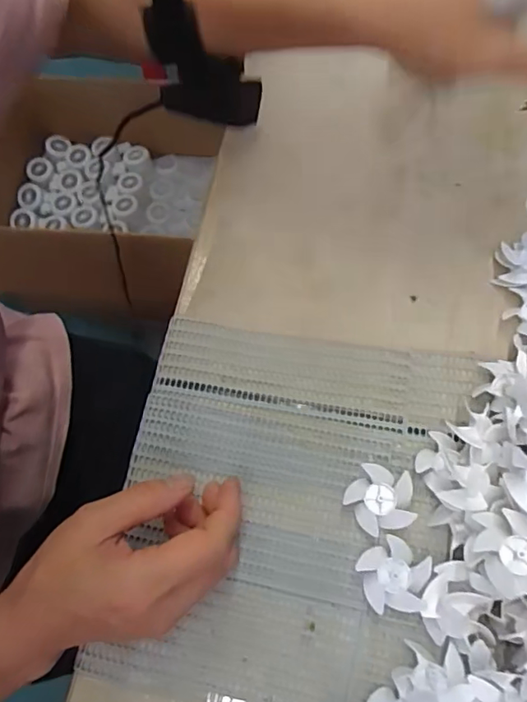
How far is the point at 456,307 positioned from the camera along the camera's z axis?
1.186ft

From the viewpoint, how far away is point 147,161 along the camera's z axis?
3.719 ft

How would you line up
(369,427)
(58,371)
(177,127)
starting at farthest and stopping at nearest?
(177,127), (58,371), (369,427)

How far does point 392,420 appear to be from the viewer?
1.092 ft

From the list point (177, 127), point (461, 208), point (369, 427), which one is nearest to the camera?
point (369, 427)

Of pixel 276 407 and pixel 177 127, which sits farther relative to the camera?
pixel 177 127

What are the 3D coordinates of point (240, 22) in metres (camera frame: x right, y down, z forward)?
(-0.014, -0.195, 0.318)

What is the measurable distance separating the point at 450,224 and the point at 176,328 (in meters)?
0.212

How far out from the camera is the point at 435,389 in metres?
0.340

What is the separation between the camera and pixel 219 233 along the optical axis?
390 mm

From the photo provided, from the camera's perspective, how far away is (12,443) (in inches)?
16.16

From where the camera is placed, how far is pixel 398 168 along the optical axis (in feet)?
1.337

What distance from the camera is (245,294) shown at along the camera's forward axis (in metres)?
0.373

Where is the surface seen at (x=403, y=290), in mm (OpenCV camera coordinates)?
(97, -42, 370)

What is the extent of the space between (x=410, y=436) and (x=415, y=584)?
0.281ft

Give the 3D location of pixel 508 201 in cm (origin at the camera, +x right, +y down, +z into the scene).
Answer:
(17.8, -10.8, 39.1)

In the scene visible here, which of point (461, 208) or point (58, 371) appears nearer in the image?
point (461, 208)

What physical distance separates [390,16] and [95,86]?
0.887 metres

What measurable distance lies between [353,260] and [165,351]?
14.9 cm

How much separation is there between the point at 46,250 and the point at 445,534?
2.629 feet

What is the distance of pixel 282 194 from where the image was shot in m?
0.401

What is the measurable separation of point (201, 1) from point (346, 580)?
0.344m
